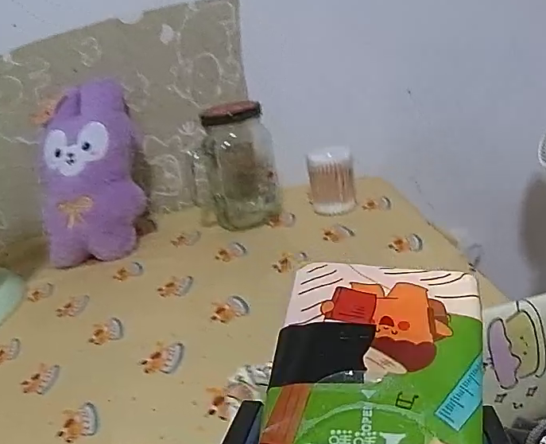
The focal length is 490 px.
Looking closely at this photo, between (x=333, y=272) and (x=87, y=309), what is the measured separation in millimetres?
404

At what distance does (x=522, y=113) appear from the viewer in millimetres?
705

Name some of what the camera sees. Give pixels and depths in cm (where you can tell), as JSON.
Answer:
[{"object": "yellow cake-print cloth", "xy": [56, 367], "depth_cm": 38.8}, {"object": "cotton swab tub", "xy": [332, 180], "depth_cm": 57.4}, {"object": "glass jar", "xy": [238, 164]}, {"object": "purple plush rabbit", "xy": [91, 176], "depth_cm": 55.1}]

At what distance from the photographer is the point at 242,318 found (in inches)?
16.14

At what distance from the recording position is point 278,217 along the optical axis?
0.604m

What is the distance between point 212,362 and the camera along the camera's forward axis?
1.187 ft

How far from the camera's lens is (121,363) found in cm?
37.9

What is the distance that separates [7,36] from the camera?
565 millimetres

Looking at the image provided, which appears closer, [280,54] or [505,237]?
[280,54]

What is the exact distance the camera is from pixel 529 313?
198 mm

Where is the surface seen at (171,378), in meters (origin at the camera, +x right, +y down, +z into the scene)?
(-0.079, 0.114, 0.350)

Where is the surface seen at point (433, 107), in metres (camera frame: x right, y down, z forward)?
(0.231, -0.175, 0.687)

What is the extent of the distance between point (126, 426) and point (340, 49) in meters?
0.537

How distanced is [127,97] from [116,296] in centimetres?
28.1

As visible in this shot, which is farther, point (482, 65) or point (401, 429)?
point (482, 65)

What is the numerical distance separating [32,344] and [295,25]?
0.495m

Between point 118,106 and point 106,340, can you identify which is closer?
point 106,340

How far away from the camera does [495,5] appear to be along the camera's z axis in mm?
637
